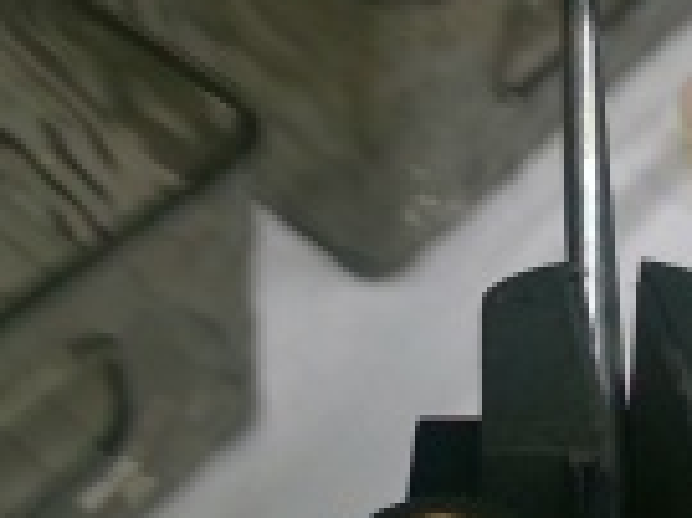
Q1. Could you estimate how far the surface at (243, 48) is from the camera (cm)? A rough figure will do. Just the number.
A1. 22

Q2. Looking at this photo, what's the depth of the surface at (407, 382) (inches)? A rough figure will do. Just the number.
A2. 9

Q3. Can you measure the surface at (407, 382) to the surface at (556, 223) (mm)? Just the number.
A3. 57

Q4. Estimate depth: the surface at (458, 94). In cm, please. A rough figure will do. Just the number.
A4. 22

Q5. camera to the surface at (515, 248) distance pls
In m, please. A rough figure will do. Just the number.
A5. 0.25

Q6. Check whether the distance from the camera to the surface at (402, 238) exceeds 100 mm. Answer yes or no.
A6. Yes.

